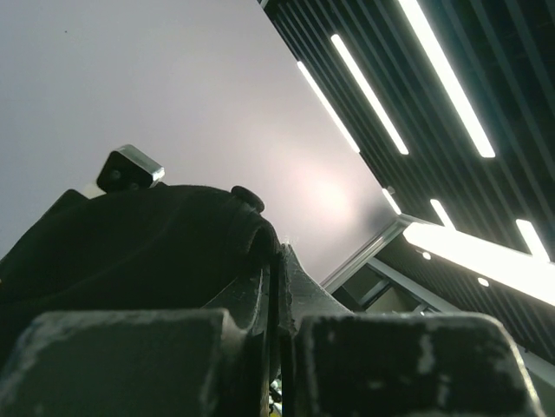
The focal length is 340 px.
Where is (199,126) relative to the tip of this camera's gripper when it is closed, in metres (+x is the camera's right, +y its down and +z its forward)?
(-0.187, -0.211, 0.636)

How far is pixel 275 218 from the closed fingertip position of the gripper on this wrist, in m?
0.730

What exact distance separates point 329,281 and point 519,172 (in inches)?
73.20

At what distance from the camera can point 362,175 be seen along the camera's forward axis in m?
0.916

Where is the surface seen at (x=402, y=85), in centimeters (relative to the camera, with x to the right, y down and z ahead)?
(87.9, -88.4, 240.4)

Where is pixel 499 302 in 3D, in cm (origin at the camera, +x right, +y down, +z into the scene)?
(240.5, 102.2, 365.2)

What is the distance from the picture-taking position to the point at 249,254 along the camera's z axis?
12.7 cm

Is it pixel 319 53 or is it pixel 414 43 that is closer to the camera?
pixel 414 43

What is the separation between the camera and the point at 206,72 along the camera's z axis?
2.519 ft

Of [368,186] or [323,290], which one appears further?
[368,186]

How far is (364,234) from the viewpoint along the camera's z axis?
0.952m

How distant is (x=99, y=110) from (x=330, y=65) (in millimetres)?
2608

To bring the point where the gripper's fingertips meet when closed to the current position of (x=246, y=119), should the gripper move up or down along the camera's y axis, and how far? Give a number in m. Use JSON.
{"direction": "up", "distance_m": 0.234}

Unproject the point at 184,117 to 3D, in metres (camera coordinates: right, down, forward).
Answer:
(-0.220, -0.209, 0.773)

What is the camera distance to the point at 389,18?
6.722 feet

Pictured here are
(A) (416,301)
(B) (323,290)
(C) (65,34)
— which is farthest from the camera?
(A) (416,301)

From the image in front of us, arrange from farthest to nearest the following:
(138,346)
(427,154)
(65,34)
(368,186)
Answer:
(427,154), (368,186), (65,34), (138,346)

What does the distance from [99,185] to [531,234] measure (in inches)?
111.59

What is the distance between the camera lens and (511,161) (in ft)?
6.830

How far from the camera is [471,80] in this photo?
186.2 centimetres

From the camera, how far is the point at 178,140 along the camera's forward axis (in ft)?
2.555

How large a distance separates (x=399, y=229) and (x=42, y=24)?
95.0cm

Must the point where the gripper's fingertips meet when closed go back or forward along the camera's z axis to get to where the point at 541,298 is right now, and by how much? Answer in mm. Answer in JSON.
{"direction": "forward", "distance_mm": 380}

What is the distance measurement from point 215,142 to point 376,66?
2088mm

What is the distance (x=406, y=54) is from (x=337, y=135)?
1633mm

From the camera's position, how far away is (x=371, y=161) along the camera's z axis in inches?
147.20

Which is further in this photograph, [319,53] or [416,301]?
[416,301]
